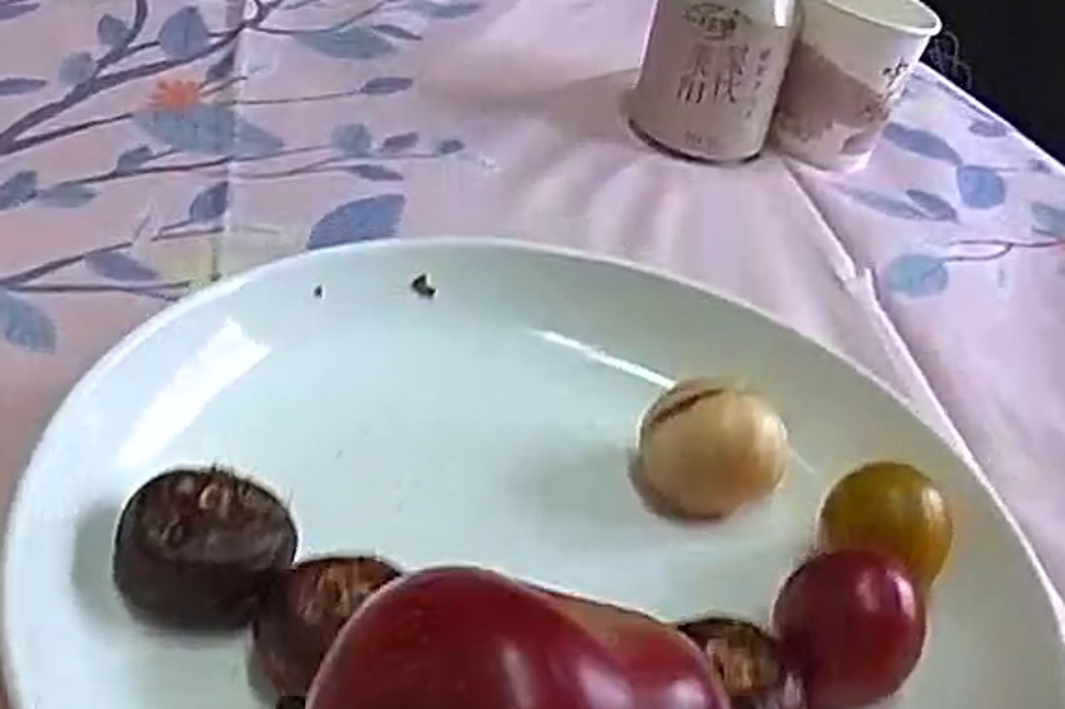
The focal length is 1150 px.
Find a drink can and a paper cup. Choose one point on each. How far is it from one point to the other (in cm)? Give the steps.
Drink can: at (719, 41), depth ≈ 47.7 cm
Paper cup: at (864, 32), depth ≈ 47.9 cm
Offset in the image plane ≈ 6.9 cm
Depth offset = 47.9 - 47.7 = 0.2 cm
Total distance = sqrt(offset in the image plane^2 + depth offset^2) = sqrt(6.9^2 + 0.2^2) = 6.9 cm
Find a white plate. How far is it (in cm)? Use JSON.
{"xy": [440, 402], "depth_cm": 33.2}
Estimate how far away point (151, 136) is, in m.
0.448
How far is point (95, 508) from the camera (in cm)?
25.8
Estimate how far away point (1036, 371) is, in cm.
41.8
